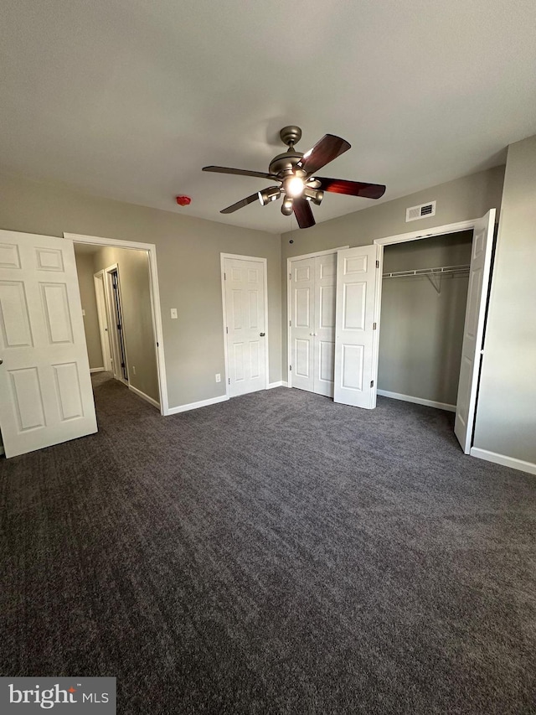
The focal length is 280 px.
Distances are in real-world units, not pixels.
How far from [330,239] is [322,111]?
2.26 metres

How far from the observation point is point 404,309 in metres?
4.07

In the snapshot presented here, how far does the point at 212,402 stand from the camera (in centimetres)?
418

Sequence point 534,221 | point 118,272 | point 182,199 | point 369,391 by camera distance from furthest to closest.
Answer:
point 118,272 → point 369,391 → point 182,199 → point 534,221

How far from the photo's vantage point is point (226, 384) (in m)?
4.35

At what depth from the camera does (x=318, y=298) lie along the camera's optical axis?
429cm

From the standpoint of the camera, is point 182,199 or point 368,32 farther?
point 182,199

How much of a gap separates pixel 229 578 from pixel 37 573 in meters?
1.05

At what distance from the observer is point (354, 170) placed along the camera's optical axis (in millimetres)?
2557

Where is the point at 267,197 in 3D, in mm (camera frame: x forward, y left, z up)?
(2035, 3, 1165)

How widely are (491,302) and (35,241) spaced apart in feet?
13.7

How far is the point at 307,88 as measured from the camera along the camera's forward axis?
1622 millimetres

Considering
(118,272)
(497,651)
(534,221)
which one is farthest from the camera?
(118,272)

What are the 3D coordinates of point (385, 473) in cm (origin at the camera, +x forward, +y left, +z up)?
(238, -100, -98)

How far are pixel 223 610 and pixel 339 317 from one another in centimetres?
333

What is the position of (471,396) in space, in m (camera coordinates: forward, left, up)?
(2.57, -1.87, -0.35)

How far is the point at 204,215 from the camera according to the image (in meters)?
3.70

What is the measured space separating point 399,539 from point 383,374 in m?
3.00

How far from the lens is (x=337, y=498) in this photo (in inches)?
82.0

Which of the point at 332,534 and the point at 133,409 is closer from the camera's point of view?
the point at 332,534

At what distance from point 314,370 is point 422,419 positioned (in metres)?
1.69

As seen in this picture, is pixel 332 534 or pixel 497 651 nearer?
pixel 497 651

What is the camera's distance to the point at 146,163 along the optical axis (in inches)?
93.4
